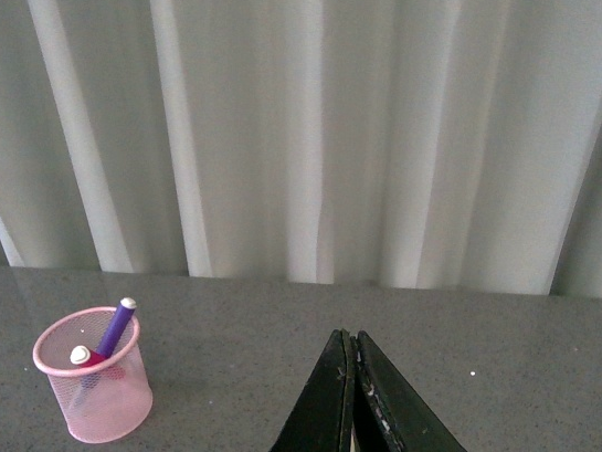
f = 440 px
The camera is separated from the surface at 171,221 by 27 inches.
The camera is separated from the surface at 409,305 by 23 inches.
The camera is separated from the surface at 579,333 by 21 inches.
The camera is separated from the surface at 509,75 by 21 inches.
